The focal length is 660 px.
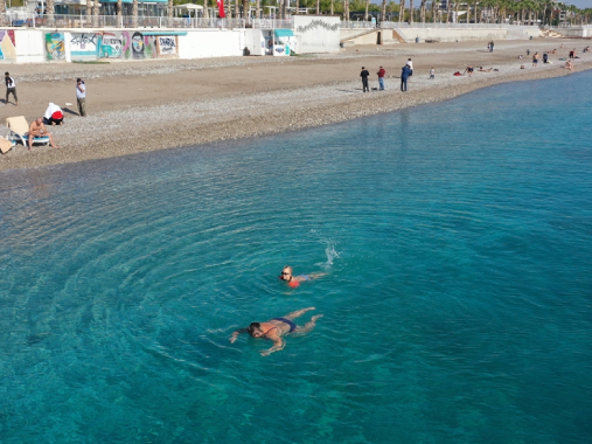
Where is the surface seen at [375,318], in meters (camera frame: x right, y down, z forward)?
(1.46, 1.77, 12.14)

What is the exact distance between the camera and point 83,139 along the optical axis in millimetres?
25924

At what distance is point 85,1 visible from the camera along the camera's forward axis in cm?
6071

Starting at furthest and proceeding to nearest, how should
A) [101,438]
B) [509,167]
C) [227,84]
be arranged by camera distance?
[227,84] > [509,167] > [101,438]

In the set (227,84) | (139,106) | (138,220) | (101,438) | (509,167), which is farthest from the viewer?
(227,84)

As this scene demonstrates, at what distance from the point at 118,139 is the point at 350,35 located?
179 feet

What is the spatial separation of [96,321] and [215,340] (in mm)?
2367

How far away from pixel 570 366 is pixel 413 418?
3012mm

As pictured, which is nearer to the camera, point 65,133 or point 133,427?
point 133,427

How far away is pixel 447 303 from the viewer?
12702mm

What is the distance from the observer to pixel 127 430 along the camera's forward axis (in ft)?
30.3

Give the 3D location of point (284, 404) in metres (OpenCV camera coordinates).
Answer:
(-0.17, 2.68, 9.70)

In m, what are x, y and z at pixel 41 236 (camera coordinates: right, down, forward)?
(-6.22, 0.36, 16.26)

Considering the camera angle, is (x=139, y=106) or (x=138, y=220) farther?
(x=139, y=106)

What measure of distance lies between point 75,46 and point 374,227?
112ft

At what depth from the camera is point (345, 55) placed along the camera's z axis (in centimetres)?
6096

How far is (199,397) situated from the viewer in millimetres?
9893

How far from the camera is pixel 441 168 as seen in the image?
75.6ft

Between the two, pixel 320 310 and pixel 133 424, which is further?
pixel 320 310

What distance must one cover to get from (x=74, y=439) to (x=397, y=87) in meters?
38.6

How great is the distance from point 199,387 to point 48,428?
2.18m

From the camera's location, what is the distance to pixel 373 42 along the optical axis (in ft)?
259

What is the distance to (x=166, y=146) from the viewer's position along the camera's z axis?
26309mm
